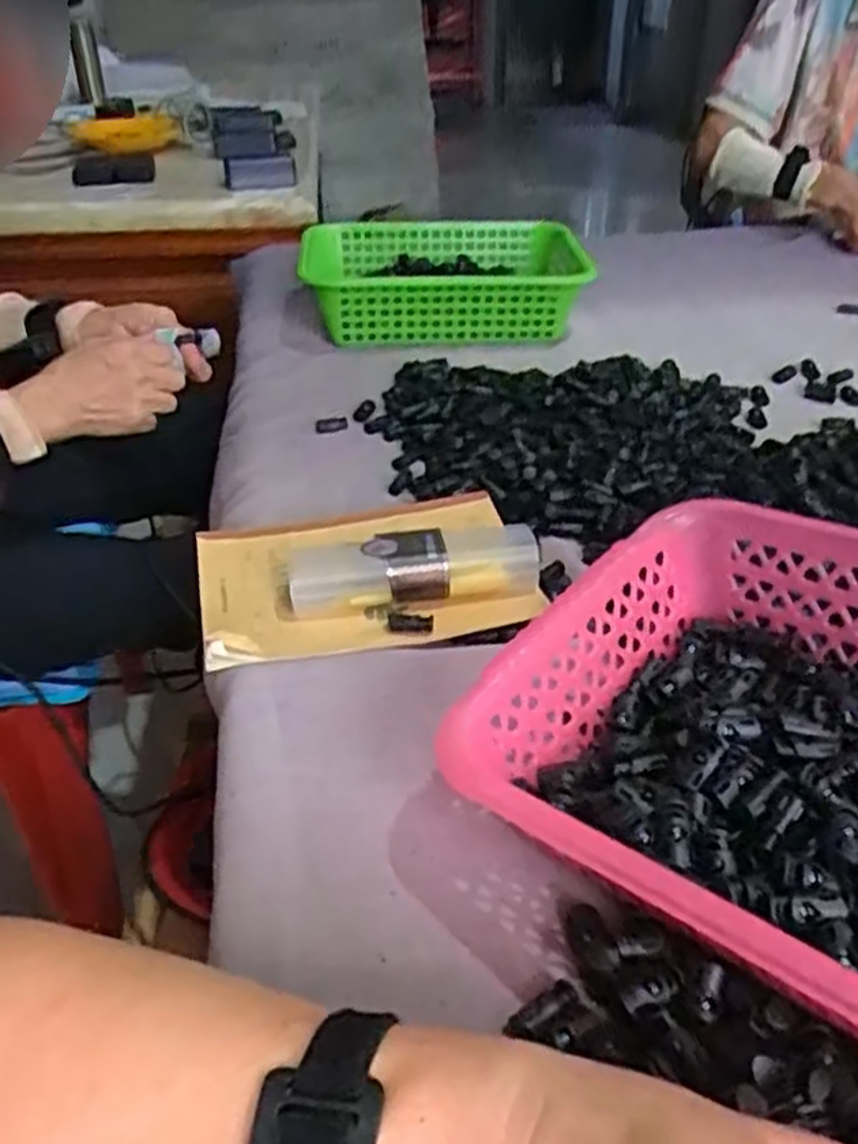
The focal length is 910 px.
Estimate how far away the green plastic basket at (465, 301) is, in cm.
99.7
